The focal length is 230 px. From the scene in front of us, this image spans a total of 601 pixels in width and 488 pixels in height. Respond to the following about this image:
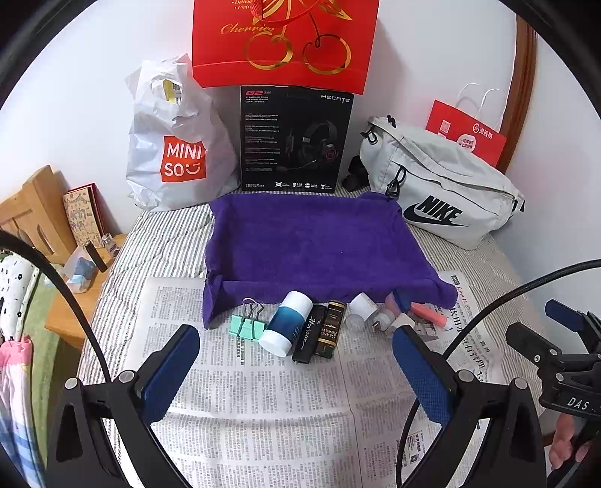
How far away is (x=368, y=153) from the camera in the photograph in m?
0.453

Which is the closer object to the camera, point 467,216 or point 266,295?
point 266,295

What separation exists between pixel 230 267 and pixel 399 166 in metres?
0.357

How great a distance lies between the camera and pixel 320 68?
0.288 metres

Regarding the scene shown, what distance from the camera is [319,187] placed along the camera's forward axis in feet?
1.630

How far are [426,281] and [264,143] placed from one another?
380mm

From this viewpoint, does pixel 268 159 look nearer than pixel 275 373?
No

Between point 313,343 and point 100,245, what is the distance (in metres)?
0.710

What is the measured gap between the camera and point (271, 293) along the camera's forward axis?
28.7 centimetres

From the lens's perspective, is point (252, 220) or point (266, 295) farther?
point (252, 220)

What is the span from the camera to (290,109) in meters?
0.357

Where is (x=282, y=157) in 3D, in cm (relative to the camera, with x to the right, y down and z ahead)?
(-2.9, -21.0, 43.3)

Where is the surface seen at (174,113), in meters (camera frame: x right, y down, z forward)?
(-0.174, -0.209, 0.244)

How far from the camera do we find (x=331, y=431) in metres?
0.192

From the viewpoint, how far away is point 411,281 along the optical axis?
298 millimetres

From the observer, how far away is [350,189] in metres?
0.527

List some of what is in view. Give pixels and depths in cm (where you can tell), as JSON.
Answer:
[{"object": "Miniso bag", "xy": [177, 150], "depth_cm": 32.2}, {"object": "red gift bag", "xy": [282, 41]}, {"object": "pink tube", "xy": [428, 314], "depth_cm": 29.4}, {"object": "blue-and-white bottle", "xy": [287, 323], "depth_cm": 25.1}, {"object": "purple towel-lined tray", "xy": [312, 240], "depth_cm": 38.6}, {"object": "black headset box", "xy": [297, 139], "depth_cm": 40.6}]

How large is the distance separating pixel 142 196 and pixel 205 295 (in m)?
0.297
